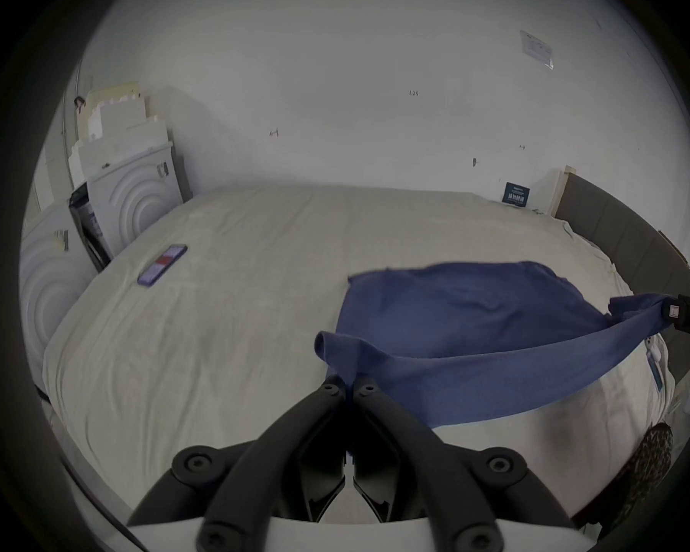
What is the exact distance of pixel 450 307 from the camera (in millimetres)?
324

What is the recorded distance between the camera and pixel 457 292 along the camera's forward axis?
0.35m

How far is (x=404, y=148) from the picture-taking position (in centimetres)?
87.8

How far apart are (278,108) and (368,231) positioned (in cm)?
81.2

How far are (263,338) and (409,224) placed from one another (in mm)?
488

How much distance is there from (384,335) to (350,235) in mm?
316

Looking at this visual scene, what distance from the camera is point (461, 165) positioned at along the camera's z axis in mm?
880

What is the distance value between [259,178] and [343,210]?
25.96 inches

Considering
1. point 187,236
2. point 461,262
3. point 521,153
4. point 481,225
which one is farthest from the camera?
point 521,153

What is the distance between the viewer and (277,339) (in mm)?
305

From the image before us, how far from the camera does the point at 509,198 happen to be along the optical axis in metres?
0.92

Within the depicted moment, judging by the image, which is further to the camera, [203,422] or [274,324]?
[274,324]

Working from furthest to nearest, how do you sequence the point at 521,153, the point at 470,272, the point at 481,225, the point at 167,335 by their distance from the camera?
the point at 521,153 > the point at 481,225 > the point at 470,272 > the point at 167,335

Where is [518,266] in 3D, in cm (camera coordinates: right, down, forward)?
(41.7, -2.4, 41.4)

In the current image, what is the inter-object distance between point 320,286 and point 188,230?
556 millimetres

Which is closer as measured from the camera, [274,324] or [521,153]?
[274,324]

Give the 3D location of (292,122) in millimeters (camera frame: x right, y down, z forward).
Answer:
(-250, -725, 840)

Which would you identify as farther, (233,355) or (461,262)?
(461,262)

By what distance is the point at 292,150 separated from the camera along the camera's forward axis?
0.93 meters

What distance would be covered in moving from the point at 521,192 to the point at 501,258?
0.82 meters

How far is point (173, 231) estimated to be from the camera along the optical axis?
0.61 metres

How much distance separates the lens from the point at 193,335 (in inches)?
11.73

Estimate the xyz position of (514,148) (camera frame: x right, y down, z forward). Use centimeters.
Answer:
(85.8, -65.8, 75.7)
